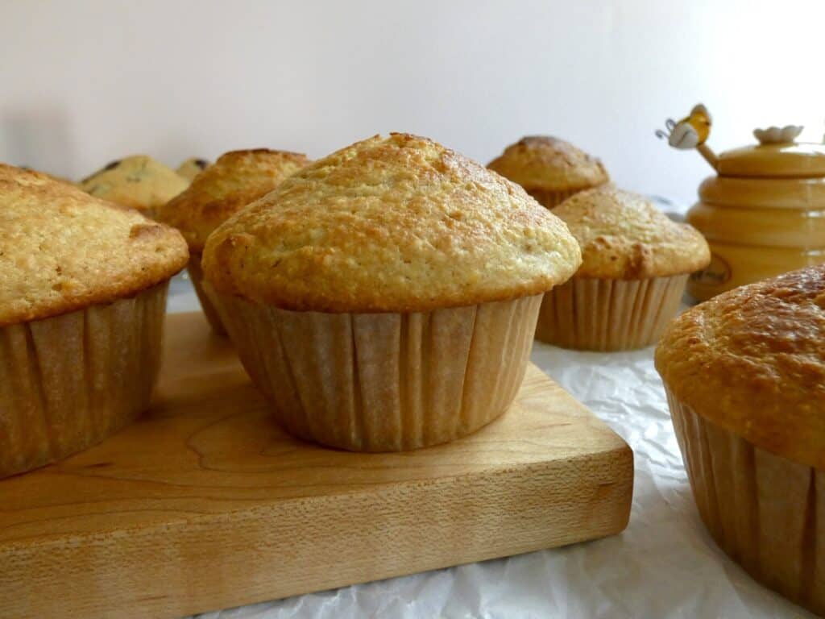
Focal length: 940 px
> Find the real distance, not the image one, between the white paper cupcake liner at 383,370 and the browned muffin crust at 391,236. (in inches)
Best guess: 1.1 in.
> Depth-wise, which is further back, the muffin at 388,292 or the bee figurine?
The bee figurine is the farther one.
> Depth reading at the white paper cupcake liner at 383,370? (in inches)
Looks like 7.8 in.
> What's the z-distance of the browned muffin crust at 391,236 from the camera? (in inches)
About 7.5 in from the camera.
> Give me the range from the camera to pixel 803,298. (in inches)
I'd say 7.3 in.
